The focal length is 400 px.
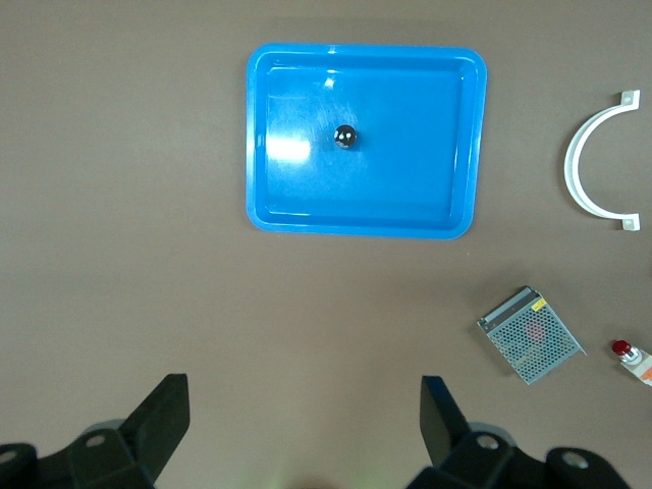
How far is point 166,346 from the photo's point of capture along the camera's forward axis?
2.175 ft

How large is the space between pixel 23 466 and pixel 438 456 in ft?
0.368

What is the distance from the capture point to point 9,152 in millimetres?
614

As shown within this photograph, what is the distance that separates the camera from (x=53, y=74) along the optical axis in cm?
59.0

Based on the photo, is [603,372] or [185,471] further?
[185,471]

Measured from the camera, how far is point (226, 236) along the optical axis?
624 mm

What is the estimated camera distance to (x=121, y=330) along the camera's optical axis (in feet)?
2.168

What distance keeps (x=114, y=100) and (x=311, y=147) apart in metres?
0.307

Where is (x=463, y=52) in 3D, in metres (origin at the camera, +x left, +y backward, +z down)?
(-0.182, -0.533, -0.267)

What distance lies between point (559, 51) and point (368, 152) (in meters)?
0.302

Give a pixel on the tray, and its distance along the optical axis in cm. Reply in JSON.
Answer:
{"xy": [408, 183], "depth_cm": 59.6}

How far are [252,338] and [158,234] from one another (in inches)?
8.89

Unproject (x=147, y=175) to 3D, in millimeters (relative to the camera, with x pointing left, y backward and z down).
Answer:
(283, -611, -114)

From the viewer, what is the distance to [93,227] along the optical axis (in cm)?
63.0

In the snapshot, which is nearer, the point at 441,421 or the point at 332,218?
the point at 441,421

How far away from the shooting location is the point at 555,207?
0.593m

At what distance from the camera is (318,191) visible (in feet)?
1.980
